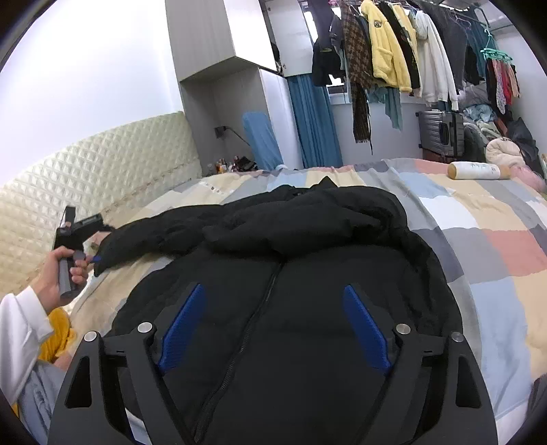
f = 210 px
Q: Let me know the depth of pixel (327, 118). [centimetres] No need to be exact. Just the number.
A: 187
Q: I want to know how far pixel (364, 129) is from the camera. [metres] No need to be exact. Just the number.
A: 1.24
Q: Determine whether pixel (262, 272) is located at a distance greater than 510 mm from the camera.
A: no
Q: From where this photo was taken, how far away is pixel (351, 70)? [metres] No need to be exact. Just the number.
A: 0.87
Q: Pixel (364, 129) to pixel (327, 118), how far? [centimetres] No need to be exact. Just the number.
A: 76
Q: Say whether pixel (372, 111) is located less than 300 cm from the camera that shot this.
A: yes
